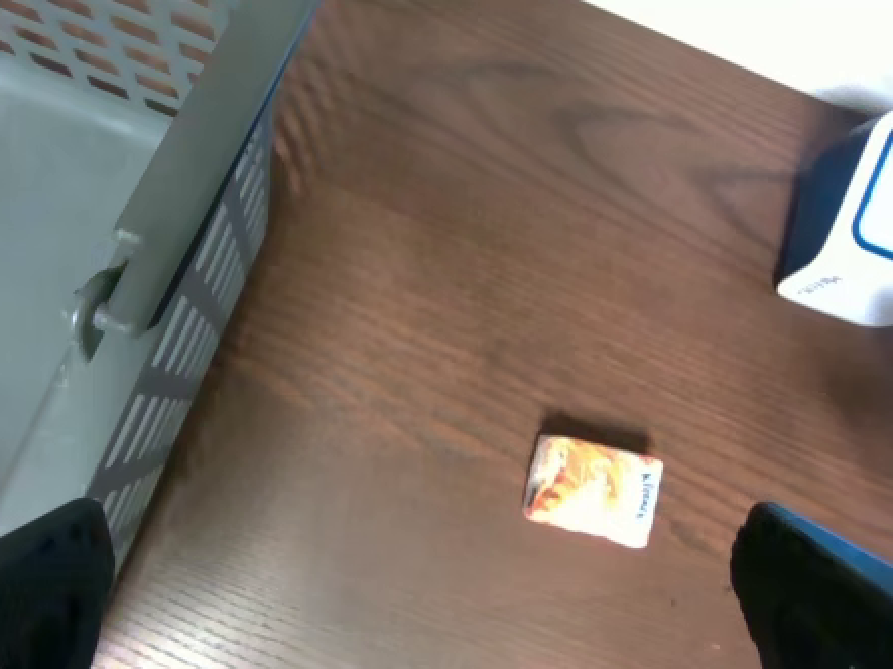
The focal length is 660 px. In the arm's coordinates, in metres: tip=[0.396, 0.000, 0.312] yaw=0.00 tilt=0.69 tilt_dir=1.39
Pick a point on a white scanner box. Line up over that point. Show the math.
White scanner box: at (889, 218)
Spot straight below the gripper: (341, 475)
Offset right in the image: about 0.333 m
Offset up in the image: about 0.157 m
Image right, in the arm's axes = (cos(yaw), sin(yaw)) = (cos(0.00), sin(0.00)) = (1.000, 0.000)
Image up, in the arm's axes = (-sin(yaw), cos(yaw)) = (0.000, 1.000)
Move = offset right * image right + offset up * image up = 0.333 * (1.000, 0.000) + 0.157 * (0.000, 1.000) = (0.333, 0.157) m
Goal = tip + move = (0.396, 0.000) + (0.333, 0.157) = (0.729, 0.157) m
Distance to move = sqrt(0.333^2 + 0.157^2) = 0.368 m
Lined up to begin with (within 0.02 m)? 0.368 >= 0.02, so no
